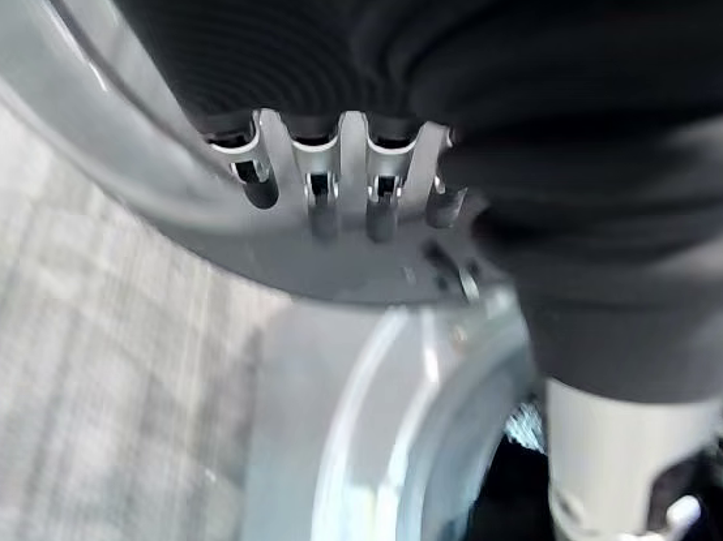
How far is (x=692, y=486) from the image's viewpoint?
0.236 ft

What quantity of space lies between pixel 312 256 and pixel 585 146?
6.65 inches

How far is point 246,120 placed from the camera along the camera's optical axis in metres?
0.100

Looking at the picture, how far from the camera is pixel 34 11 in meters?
0.180

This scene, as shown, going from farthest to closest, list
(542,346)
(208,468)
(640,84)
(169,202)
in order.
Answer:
(208,468)
(169,202)
(542,346)
(640,84)

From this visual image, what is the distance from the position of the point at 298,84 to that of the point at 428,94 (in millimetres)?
26

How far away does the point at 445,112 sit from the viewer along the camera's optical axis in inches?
2.58

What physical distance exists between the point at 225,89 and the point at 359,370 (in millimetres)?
236

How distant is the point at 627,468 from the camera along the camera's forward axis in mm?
71

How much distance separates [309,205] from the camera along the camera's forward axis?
0.537 ft

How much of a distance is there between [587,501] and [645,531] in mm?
12

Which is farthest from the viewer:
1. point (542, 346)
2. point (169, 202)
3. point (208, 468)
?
point (208, 468)

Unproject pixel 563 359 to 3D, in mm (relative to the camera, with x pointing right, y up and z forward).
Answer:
(35, -15, 69)

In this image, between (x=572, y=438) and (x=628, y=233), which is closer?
(x=628, y=233)

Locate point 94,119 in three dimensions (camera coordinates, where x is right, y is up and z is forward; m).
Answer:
(-0.123, 0.069, 0.195)

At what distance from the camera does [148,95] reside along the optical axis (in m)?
0.204

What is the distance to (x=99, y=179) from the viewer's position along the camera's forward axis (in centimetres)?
18.7

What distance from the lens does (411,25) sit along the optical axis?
0.190 feet

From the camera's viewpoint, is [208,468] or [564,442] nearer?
[564,442]

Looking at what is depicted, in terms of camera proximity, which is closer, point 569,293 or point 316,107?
point 569,293

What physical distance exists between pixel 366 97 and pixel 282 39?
1.8cm

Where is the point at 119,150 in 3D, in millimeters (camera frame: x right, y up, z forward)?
(-113, 56, 196)
